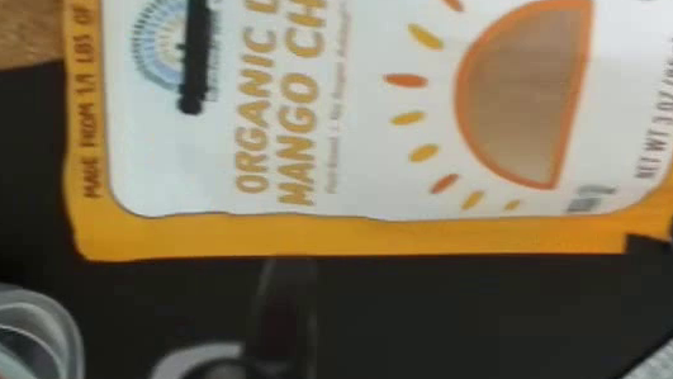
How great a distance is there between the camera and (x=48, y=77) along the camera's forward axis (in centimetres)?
27.6

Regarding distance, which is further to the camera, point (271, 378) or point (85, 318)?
point (85, 318)

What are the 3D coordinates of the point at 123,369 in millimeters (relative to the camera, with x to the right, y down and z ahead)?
(-73, 62, 325)

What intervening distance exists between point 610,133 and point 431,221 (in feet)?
0.198

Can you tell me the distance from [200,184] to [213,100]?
0.090ft

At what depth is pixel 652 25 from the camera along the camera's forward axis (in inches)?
9.89

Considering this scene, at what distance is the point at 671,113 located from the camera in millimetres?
258

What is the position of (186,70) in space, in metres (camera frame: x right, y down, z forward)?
(-0.041, -0.033, 0.261)

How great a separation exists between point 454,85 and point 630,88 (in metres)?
0.049

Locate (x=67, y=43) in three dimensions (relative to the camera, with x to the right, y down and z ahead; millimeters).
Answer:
(-72, -39, 256)

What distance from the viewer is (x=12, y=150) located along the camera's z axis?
0.933ft

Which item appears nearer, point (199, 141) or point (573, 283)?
point (199, 141)

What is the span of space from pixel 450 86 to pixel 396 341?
0.384ft

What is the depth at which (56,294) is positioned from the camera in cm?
30.8

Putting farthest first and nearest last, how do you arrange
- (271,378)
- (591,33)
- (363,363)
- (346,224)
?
(363,363), (346,224), (591,33), (271,378)

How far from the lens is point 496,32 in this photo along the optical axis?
0.252m

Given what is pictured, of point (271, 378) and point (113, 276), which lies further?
point (113, 276)

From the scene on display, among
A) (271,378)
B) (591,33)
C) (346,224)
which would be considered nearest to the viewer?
(271,378)

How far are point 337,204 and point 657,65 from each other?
101 millimetres

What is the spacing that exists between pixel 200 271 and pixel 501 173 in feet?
0.352

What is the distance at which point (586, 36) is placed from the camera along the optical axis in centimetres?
25.2

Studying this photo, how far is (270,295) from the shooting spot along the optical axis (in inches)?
5.53

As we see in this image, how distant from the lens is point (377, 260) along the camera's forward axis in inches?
12.68
